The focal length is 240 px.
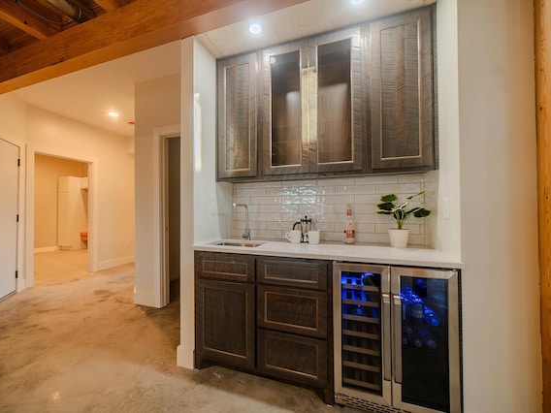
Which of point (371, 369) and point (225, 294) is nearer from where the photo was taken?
point (371, 369)

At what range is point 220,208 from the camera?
2346 millimetres

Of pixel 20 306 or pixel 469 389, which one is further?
pixel 20 306

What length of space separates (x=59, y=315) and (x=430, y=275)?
12.6ft

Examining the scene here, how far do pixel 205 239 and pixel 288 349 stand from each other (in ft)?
3.52

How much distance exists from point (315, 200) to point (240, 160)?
804 millimetres

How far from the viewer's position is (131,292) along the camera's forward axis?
3569mm

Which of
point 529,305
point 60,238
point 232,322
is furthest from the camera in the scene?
point 60,238

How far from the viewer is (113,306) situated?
9.97 feet

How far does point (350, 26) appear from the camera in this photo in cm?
192

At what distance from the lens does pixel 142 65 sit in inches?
112

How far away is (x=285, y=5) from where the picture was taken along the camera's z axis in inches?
65.7

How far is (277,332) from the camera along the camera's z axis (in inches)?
66.3

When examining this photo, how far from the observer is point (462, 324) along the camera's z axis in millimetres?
1388

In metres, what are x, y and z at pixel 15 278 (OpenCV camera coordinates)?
(-3.89, 1.08, 3.40)

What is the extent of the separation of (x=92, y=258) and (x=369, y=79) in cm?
543

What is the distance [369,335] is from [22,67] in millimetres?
4164

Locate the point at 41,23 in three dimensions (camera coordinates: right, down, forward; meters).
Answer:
(-2.30, -1.79, 2.25)

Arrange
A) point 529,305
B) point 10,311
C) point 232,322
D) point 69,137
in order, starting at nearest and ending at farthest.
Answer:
point 529,305
point 232,322
point 10,311
point 69,137

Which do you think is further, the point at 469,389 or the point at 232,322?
the point at 232,322

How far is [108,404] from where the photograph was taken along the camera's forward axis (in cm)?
151

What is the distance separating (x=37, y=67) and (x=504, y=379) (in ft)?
14.9

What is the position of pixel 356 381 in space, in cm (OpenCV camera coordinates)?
(50, 110, 154)
